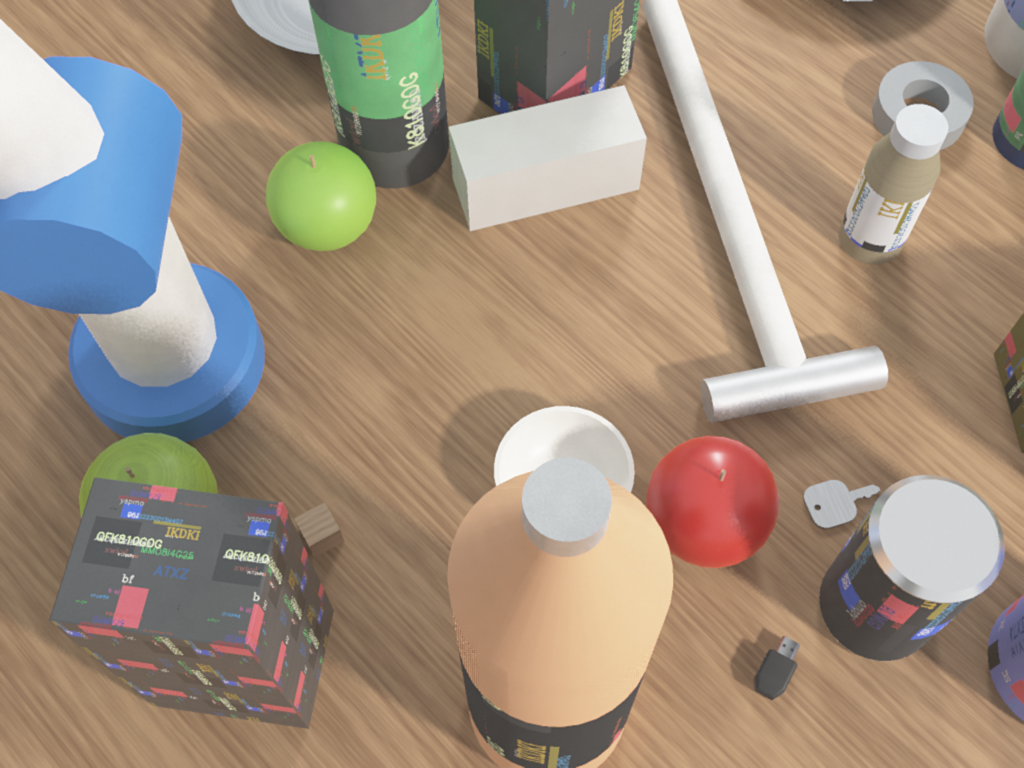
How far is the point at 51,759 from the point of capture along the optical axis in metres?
0.682

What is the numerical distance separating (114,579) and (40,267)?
0.521 feet

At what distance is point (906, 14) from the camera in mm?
916

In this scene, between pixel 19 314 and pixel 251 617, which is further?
pixel 19 314

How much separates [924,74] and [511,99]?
0.288 m

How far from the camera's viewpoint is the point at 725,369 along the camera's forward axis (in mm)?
786

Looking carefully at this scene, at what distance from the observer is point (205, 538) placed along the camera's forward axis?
1.822 feet

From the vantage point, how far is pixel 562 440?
0.756m

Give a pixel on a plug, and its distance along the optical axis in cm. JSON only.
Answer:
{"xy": [776, 669], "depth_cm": 68.8}

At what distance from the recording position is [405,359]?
2.594ft

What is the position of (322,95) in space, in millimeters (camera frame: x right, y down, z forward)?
(-135, -205, 886)

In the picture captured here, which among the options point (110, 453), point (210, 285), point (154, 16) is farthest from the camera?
point (154, 16)

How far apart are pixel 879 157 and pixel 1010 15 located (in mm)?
207

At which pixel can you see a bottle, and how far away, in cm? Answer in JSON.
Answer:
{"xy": [556, 613], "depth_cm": 44.4}

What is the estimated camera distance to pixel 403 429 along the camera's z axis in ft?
2.523

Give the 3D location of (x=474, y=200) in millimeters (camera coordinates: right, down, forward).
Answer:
(-24, -118, 804)

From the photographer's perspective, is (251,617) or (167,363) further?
(167,363)

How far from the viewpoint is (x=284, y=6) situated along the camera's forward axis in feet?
3.011

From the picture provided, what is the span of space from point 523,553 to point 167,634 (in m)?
0.188
